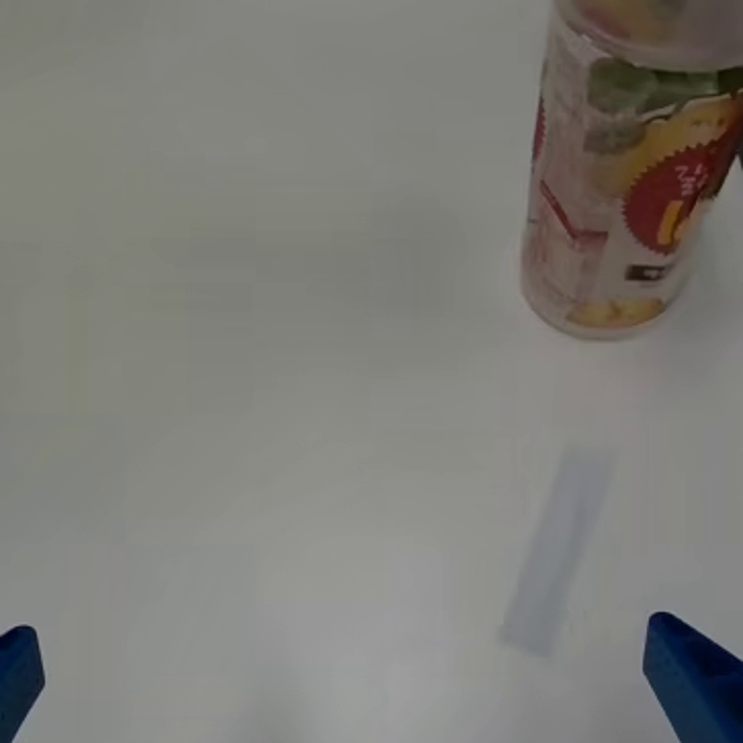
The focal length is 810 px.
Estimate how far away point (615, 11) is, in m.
0.207
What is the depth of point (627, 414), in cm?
32.3
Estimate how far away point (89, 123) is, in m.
0.427
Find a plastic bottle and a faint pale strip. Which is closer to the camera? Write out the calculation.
Plastic bottle: pixel (658, 89), depth ≈ 21.7 cm
Faint pale strip: pixel (553, 547), depth ≈ 30.5 cm
Comparison: 21.7 < 30.5
Answer: plastic bottle
